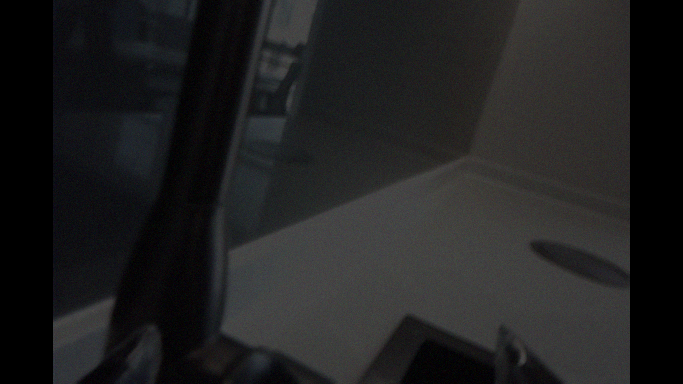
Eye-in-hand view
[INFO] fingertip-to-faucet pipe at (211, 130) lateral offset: 4 centimetres left
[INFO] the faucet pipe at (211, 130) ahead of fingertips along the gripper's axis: 7 centimetres
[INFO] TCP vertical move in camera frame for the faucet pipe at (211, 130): up
